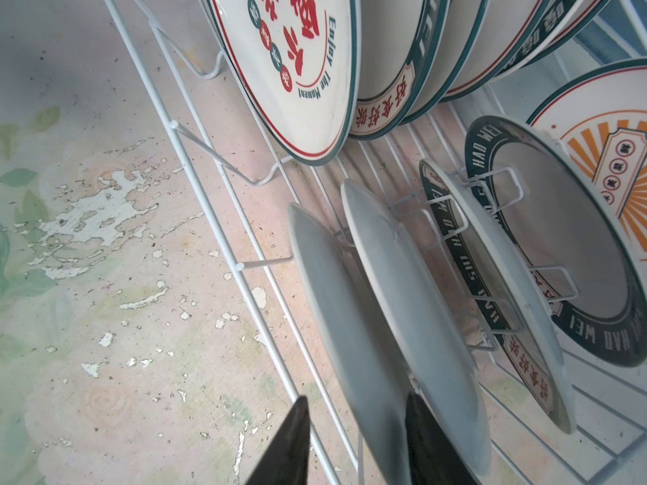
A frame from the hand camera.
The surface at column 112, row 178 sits 27.8 centimetres from the camera.
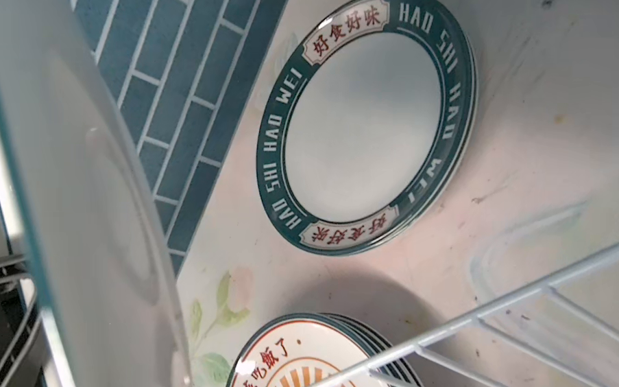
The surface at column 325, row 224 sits 38.9 centimetres from the camera.
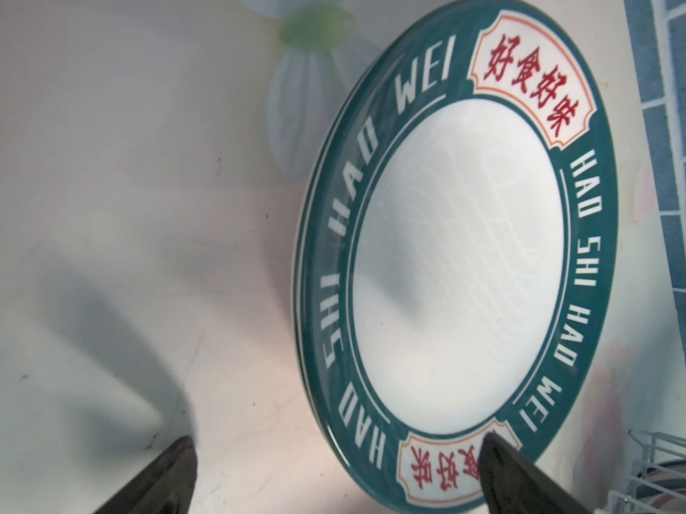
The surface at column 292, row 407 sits 11.3 centimetres from the camera.
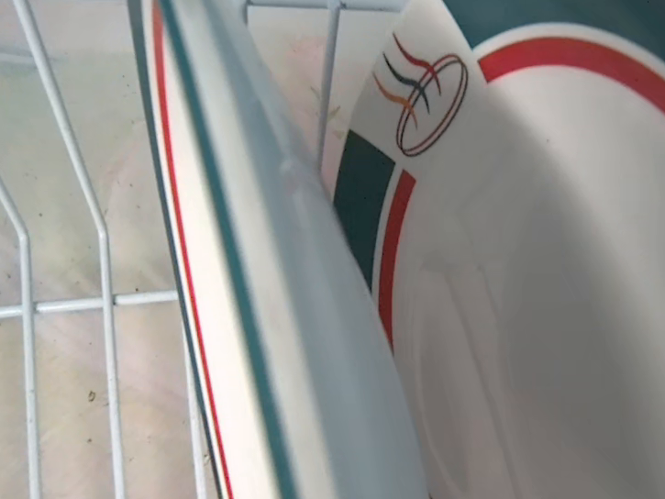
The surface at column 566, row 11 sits 13.9 centimetres from the camera.
